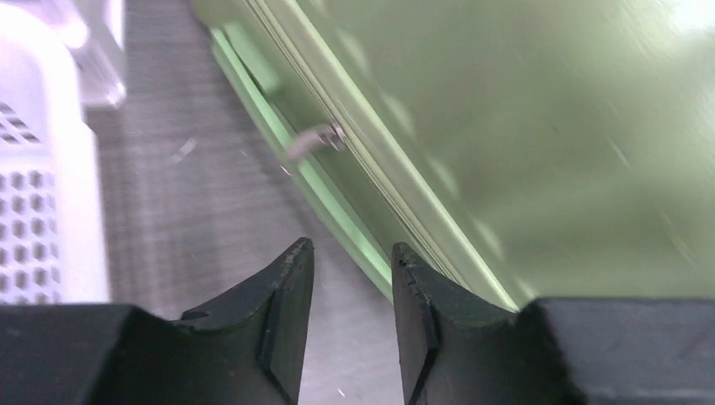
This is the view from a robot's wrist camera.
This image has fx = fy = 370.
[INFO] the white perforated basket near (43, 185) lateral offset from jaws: Left 20.2 cm.
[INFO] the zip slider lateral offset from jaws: Left 1.3 cm.
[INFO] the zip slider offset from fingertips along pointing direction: 5.2 cm.
